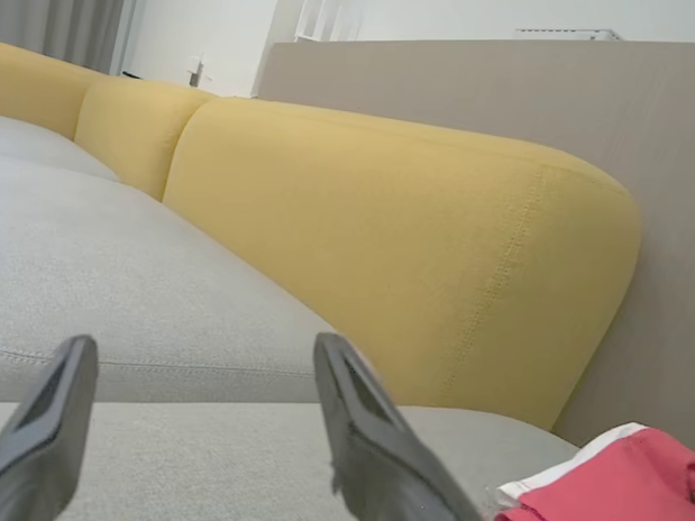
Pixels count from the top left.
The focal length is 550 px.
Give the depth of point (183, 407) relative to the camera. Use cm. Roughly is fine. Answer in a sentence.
Point (183, 407) sits 41 cm from the camera.
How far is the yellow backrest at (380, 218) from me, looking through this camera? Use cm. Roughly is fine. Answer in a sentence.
The z-distance from the camera to the yellow backrest at (380, 218) is 91 cm.
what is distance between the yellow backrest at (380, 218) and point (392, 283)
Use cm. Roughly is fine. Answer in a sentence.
The yellow backrest at (380, 218) and point (392, 283) are 11 cm apart.
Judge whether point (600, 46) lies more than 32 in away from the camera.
Yes
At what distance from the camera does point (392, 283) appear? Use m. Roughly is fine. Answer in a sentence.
The camera sees point (392, 283) at a depth of 0.86 m.
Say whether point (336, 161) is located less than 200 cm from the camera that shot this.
Yes
